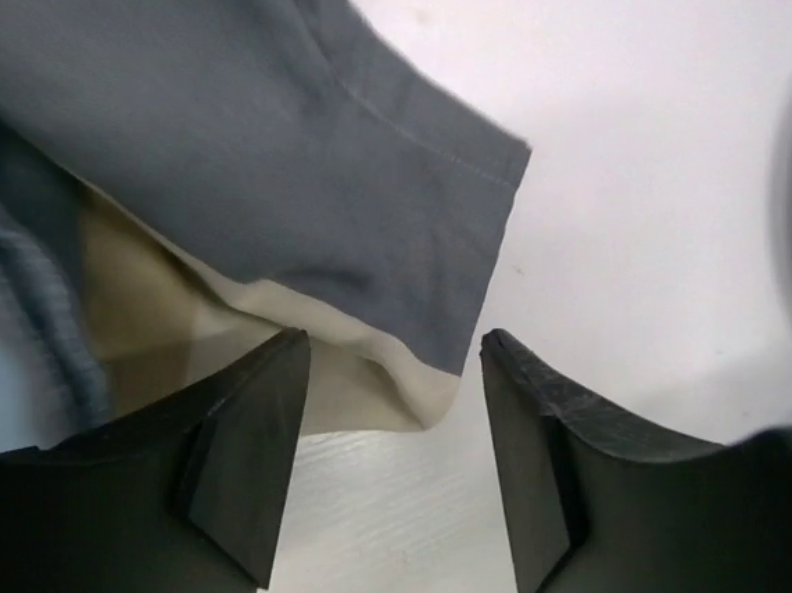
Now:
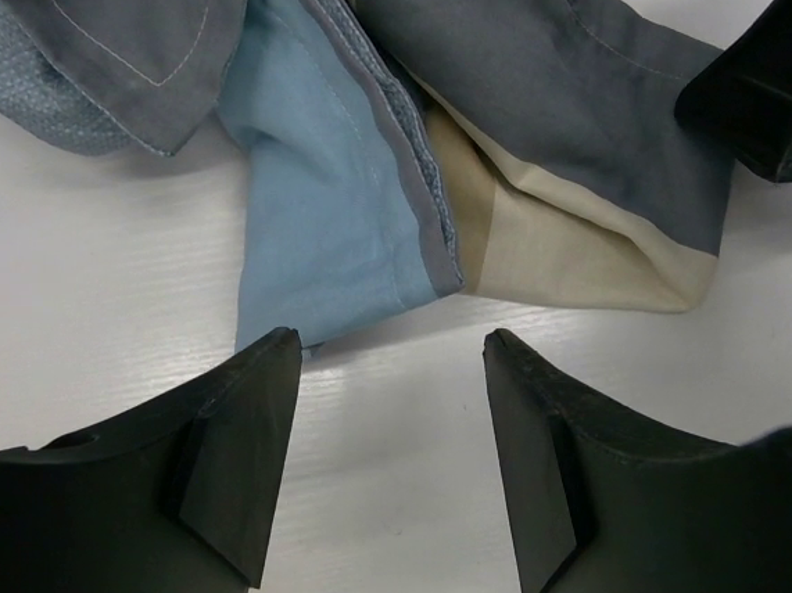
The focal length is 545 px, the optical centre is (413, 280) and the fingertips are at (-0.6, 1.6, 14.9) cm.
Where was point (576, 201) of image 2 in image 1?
[318, 321]
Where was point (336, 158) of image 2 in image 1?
out of view
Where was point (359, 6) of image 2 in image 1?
out of view
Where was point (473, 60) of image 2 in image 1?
[171, 165]
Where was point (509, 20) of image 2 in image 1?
[236, 94]
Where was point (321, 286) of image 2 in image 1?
out of view
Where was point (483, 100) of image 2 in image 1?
[181, 209]
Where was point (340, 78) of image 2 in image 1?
out of view
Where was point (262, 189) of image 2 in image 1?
out of view
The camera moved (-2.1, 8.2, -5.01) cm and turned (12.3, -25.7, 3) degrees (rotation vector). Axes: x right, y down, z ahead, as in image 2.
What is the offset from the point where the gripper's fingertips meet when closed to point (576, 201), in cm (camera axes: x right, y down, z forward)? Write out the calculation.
Match in image 1: (318, 321)
Lens distortion: small
With the camera's turn undone = (318, 321) rotated by (-12.3, 25.7, -3) degrees = (575, 446)
Shift in y = 446 - 201 = 245 px
Pixels from centre = 446 - 280 = 166 px
Depth = (focal length * move down - pixels from centre * move ahead) / shift = (545 * 8.2 - 166 * (-5.01)) / 245 = (4469 - (-831.66)) / 245 = 5300.66 / 245 = 21.6 cm
Right of the camera = (x - centre x) * depth / focal length = (576 - 413) * 21.6 / 545 = 6.5 cm
Down from the camera = (y - centre y) * depth / focal length = (201 - 280) * 21.6 / 545 = -3.1 cm
From the fingertips = (right, down, depth) - fingertips = (6.5, -3.1, 21.6) - (-0.6, 1.6, 14.9) = (7.1, -4.7, 6.7) cm
Between the fingers? no
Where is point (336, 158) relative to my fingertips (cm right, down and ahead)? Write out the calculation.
Match in image 1: out of view, so can't triangulate
Depth by eye ≈ 19.0 cm
Right of the camera = (x - centre x) * depth / focal length = (336 - 413) * 19.0 / 545 = -2.7 cm
Down from the camera = (y - centre y) * depth / focal length = (158 - 280) * 19.0 / 545 = -4.3 cm
From the fingertips = (right, down, depth) - fingertips = (-2.7, -4.3, 19.0) - (-0.6, 1.6, 14.9) = (-2.1, -5.9, 4.1) cm
Between the fingers? no
